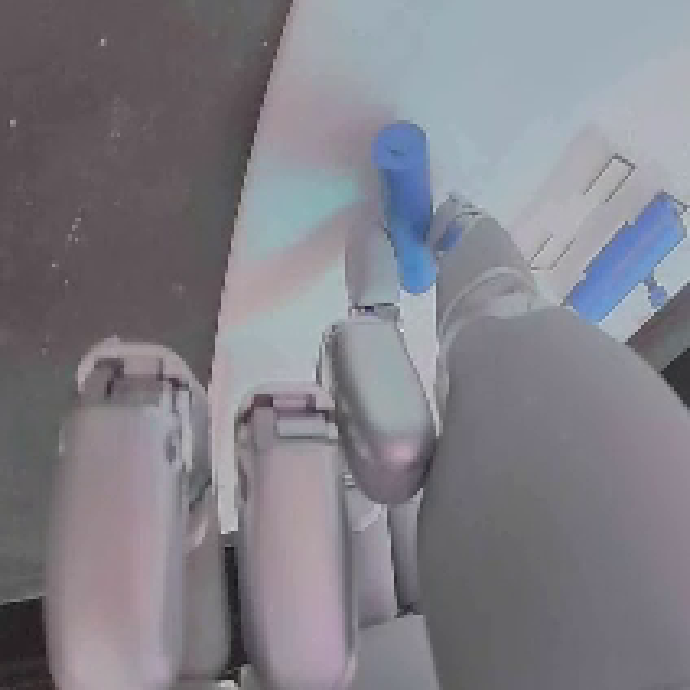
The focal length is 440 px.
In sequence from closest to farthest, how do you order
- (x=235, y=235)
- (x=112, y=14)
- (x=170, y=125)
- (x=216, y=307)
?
1. (x=112, y=14)
2. (x=170, y=125)
3. (x=235, y=235)
4. (x=216, y=307)

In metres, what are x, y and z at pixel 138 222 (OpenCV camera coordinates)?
(-0.058, -0.026, 0.116)

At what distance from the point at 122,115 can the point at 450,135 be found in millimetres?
88

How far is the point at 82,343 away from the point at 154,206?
5.4cm

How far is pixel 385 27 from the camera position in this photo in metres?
0.091

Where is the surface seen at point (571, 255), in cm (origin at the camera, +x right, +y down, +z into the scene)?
(9.6, -3.2, 17.0)

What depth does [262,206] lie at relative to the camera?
0.399 feet

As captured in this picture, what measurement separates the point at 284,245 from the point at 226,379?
0.062 meters

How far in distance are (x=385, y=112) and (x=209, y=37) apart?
4.7 cm

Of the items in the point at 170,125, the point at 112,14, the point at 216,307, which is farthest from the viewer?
the point at 216,307

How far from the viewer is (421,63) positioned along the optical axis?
0.331ft

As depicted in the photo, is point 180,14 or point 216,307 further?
point 216,307

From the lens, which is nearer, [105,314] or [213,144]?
[213,144]

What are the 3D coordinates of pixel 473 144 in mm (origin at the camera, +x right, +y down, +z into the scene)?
(38, -50, 126)

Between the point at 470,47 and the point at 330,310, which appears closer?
the point at 470,47

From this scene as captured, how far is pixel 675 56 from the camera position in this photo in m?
0.112

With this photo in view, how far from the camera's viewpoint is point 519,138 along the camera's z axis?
12.8 cm

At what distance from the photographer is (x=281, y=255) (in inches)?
5.43

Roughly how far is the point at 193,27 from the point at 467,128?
0.078 metres

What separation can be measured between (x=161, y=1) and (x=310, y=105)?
0.040 m

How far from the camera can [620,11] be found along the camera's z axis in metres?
0.097

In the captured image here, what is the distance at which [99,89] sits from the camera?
85 millimetres

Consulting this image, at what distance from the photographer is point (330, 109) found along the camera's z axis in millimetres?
104
